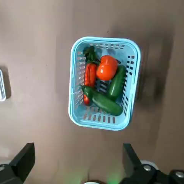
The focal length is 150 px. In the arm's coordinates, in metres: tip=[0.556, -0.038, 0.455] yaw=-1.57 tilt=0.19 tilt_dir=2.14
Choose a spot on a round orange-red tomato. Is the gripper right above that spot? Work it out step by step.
Round orange-red tomato: pixel (106, 67)
Going straight down, the gripper lands at: (103, 82)
Error right in the image ≈ 0.013 m
Error up in the image ≈ 0.061 m
Image right, in the arm's axes = (cos(yaw), sin(yaw)) = (cos(-1.57), sin(-1.57)) = (0.001, -1.000)
Image up, in the arm's axes = (-sin(yaw), cos(yaw)) = (1.000, 0.001)
Move = error right × image right + error up × image up = 0.013 × (0.001, -1.000) + 0.061 × (1.000, 0.001) = (0.061, -0.013) m
Goal = tip + move = (0.556, -0.038) + (0.061, -0.013) = (0.617, -0.051) m
Length of the move = √(0.061² + (-0.013)²) = 0.062 m
Lined up (within 0.02 m)? 0.062 ≥ 0.02, so no
